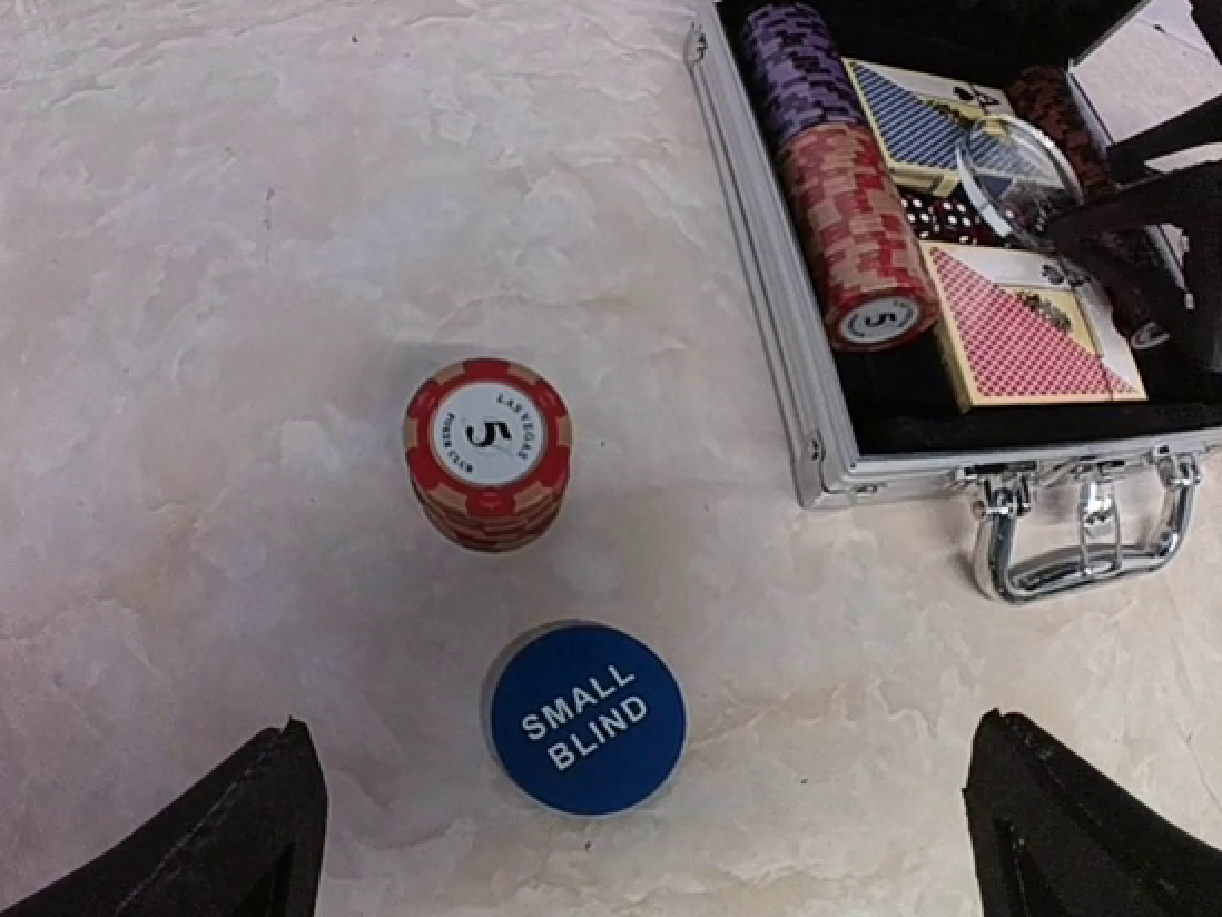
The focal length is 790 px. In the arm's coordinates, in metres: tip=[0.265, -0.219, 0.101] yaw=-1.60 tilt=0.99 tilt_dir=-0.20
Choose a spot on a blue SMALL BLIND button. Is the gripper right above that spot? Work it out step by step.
Blue SMALL BLIND button: pixel (586, 720)
Where the gripper would land: (547, 781)
Offset right in the picture ≈ 0.010 m
Offset up in the picture ≈ 0.016 m
Picture right, in the arm's axes = (cos(yaw), sin(yaw)) = (cos(-1.60), sin(-1.60)) = (-0.029, -1.000)
Picture up, in the arm's axes = (-sin(yaw), cos(yaw)) = (1.000, -0.029)
Move = offset right × picture right + offset up × picture up = 0.010 × (-0.029, -1.000) + 0.016 × (1.000, -0.029) = (0.016, -0.010) m
Goal = tip + move = (0.265, -0.219) + (0.016, -0.010) = (0.281, -0.229) m
Length of the move = √(0.016² + (-0.010)²) = 0.019 m
Lined up (within 0.02 m)? 0.019 < 0.02, so yes
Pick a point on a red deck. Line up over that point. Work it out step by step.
Red deck: pixel (1022, 319)
Where the gripper would land: (547, 781)
Offset right in the picture ≈ 0.157 m
Offset up in the picture ≈ 0.140 m
Picture right, in the arm's axes = (cos(yaw), sin(yaw)) = (cos(-1.60), sin(-1.60)) = (-0.029, -1.000)
Picture up, in the arm's axes = (-sin(yaw), cos(yaw)) = (1.000, -0.029)
Move = offset right × picture right + offset up × picture up = 0.157 × (-0.029, -1.000) + 0.140 × (1.000, -0.029) = (0.135, -0.161) m
Goal = tip + move = (0.265, -0.219) + (0.135, -0.161) = (0.400, -0.380) m
Length of the move = √(0.135² + (-0.161)²) = 0.210 m
Lined up before moving (within 0.02 m)? 0.210 ≥ 0.02, so no
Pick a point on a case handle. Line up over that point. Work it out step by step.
Case handle: pixel (1073, 526)
Where the gripper would land: (547, 781)
Offset right in the picture ≈ 0.180 m
Offset up in the picture ≈ 0.072 m
Picture right, in the arm's axes = (cos(yaw), sin(yaw)) = (cos(-1.60), sin(-1.60)) = (-0.029, -1.000)
Picture up, in the arm's axes = (-sin(yaw), cos(yaw)) = (1.000, -0.029)
Move = offset right × picture right + offset up × picture up = 0.180 × (-0.029, -1.000) + 0.072 × (1.000, -0.029) = (0.067, -0.182) m
Goal = tip + move = (0.265, -0.219) + (0.067, -0.182) = (0.332, -0.401) m
Length of the move = √(0.067² + (-0.182)²) = 0.194 m
Lined up before moving (within 0.02 m)? 0.194 ≥ 0.02, so no
